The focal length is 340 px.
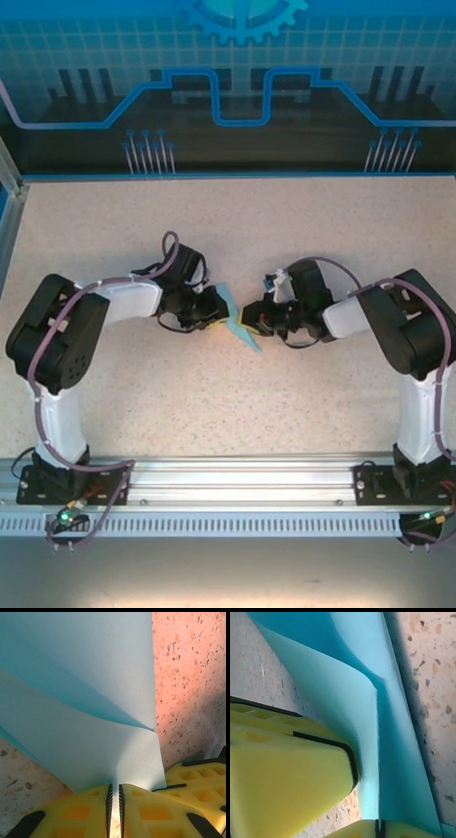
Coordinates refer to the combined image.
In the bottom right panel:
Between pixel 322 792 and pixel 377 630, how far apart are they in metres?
0.049

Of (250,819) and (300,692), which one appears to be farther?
(300,692)

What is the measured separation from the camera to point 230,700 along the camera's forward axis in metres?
0.148

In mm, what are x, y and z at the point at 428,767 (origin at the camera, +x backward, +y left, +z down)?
(-85, -21, 11)

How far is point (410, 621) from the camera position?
8.1 cm

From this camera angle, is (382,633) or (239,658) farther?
(239,658)

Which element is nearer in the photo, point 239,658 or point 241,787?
point 241,787

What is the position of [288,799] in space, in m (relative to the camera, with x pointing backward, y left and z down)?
(-0.097, 0.015, 0.020)

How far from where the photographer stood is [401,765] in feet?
0.294

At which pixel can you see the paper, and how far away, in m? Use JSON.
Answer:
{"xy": [349, 692], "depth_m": 0.101}

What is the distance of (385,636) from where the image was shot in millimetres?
86

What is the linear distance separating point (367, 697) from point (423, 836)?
3.8 cm

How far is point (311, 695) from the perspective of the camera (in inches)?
5.07

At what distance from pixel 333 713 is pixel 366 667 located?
0.028 meters

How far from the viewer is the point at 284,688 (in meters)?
0.208

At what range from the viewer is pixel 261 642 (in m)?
0.248

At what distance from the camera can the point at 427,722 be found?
0.081m
